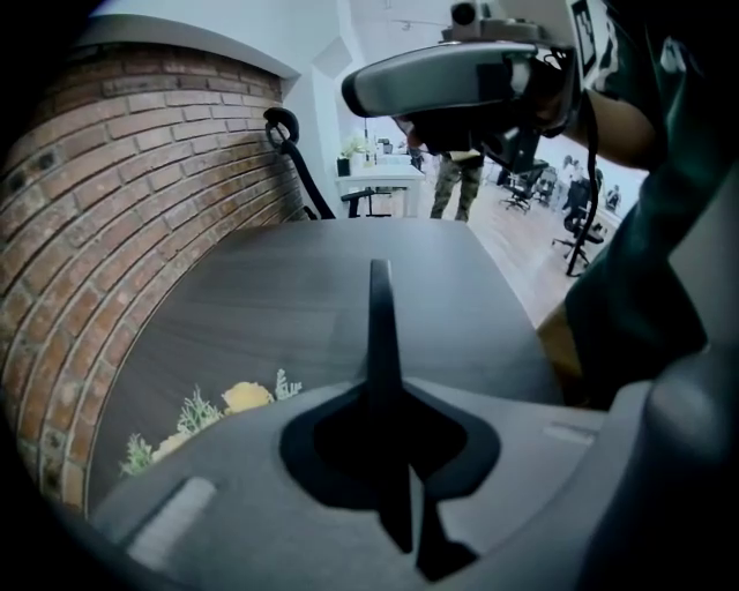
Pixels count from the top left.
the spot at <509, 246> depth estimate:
2078 millimetres
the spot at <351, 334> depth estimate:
222 millimetres
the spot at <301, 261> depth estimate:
346 millimetres
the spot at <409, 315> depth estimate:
243 millimetres
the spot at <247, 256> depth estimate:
375 millimetres
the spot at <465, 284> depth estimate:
287 millimetres
